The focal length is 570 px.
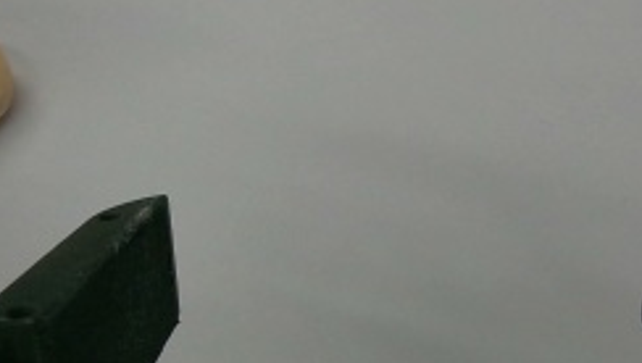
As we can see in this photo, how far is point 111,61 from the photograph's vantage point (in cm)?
22.3

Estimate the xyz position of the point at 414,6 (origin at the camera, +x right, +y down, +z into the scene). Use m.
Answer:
(0.040, -0.074, 0.241)

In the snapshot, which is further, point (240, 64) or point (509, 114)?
point (240, 64)

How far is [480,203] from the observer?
0.175 m

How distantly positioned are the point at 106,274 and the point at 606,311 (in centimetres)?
13.2

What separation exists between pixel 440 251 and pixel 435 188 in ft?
0.077

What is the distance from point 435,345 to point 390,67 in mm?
111

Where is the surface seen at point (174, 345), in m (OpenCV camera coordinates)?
(-0.037, 0.042, 0.150)

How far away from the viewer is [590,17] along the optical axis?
0.768 feet

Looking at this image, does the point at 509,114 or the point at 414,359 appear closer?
the point at 414,359

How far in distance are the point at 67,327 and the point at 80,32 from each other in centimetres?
19.5

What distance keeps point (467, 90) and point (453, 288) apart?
82 millimetres

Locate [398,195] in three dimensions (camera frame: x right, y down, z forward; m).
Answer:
(0.025, 0.005, 0.178)

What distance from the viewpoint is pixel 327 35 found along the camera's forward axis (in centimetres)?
23.0

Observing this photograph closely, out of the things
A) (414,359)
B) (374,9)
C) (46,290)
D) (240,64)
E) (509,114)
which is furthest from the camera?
(374,9)

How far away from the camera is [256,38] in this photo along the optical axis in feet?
0.752

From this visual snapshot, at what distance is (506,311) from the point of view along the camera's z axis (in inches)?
6.00

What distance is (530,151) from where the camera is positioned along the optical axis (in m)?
0.188

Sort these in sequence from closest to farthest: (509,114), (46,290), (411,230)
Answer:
(46,290) < (411,230) < (509,114)

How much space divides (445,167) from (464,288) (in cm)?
4.4

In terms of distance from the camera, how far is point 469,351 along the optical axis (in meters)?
0.146

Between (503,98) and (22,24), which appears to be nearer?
(503,98)

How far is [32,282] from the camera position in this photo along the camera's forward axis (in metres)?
0.070
